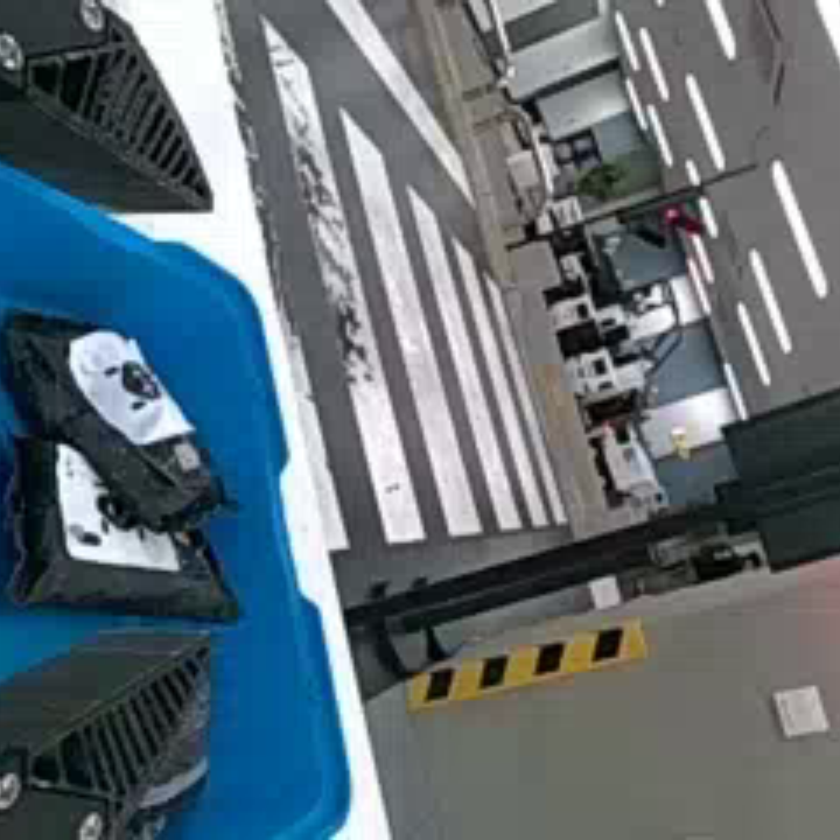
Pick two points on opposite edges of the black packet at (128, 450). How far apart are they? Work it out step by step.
True size: about 12.6 cm
Edge pixels: (37, 317), (183, 530)
Size in the image = sqrt((183 - 37)^2 + (530 - 317)^2) = 258 px
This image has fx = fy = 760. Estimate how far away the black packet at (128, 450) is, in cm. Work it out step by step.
Distance = focal length * true size / size in the image = 760 * 12.6 / 258 = 37.1 cm
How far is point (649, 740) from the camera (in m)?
2.273
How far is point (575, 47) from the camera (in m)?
8.318
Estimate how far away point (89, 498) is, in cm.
34.0
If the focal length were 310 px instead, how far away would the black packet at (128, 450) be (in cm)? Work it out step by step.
Distance = focal length * true size / size in the image = 310 * 12.6 / 258 = 15.1 cm
